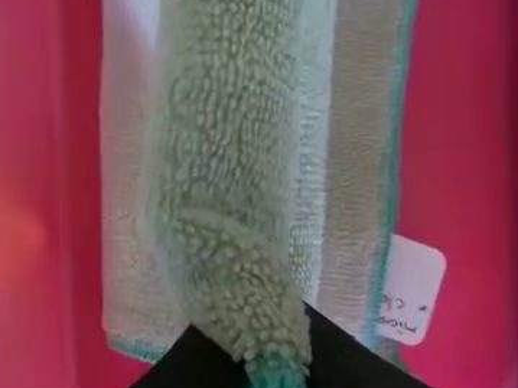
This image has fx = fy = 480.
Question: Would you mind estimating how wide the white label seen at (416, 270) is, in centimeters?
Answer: 2 centimeters

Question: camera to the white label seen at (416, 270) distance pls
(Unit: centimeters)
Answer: 17 centimeters

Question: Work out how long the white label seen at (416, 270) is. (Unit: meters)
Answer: 0.04 meters

